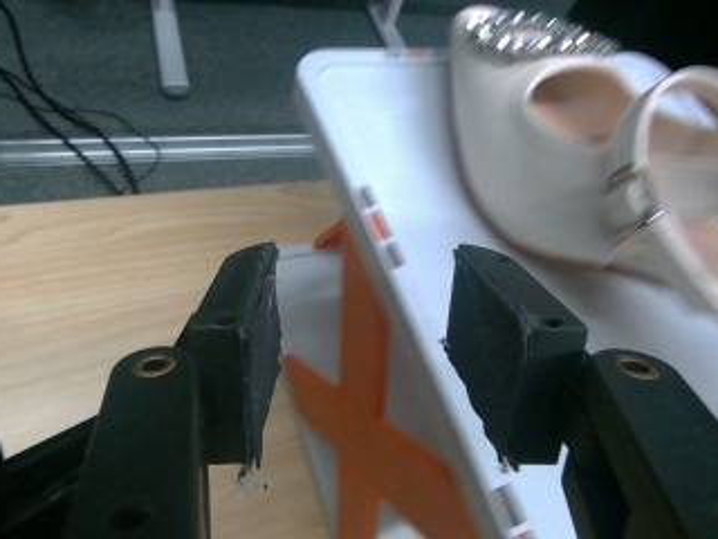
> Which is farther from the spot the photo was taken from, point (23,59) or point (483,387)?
Point (23,59)
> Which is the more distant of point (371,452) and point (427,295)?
Point (371,452)
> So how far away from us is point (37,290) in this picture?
Approximately 29.8 cm
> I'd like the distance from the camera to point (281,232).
Approximately 37.6 cm
